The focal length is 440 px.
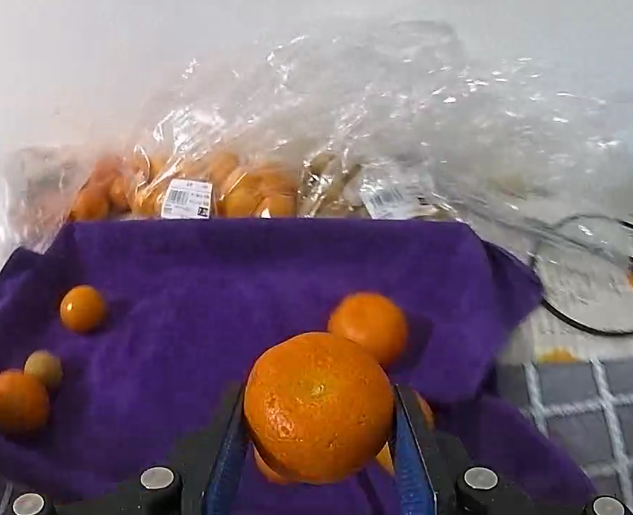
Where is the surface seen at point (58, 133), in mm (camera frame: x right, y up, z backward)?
(-334, 165, -482)

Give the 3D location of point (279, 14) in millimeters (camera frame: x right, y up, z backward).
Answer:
(-34, 225, -360)

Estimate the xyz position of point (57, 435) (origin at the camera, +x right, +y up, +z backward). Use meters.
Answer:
(-0.153, -0.102, -0.209)

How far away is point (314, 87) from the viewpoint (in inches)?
14.19

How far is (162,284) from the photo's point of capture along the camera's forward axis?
310 mm

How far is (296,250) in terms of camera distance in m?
0.302

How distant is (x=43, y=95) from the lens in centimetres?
45.0

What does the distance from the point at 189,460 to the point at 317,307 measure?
0.196 m

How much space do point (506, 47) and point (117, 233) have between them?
1.216 ft

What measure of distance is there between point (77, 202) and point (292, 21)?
262mm

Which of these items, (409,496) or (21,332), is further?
(21,332)

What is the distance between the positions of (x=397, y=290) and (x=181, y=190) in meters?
0.211

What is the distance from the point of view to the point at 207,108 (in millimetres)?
375

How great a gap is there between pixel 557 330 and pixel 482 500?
216 millimetres

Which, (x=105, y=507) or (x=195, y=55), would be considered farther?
(x=195, y=55)

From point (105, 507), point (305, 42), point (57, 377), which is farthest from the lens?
point (305, 42)

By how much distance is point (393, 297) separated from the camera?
0.895 ft

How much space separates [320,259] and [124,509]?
242 millimetres

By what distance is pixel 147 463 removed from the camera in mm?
197

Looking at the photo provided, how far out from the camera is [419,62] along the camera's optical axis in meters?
0.340

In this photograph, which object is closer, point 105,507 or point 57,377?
point 105,507

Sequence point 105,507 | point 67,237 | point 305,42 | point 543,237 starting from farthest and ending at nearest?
1. point 305,42
2. point 67,237
3. point 543,237
4. point 105,507

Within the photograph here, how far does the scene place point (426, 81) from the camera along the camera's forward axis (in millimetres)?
330
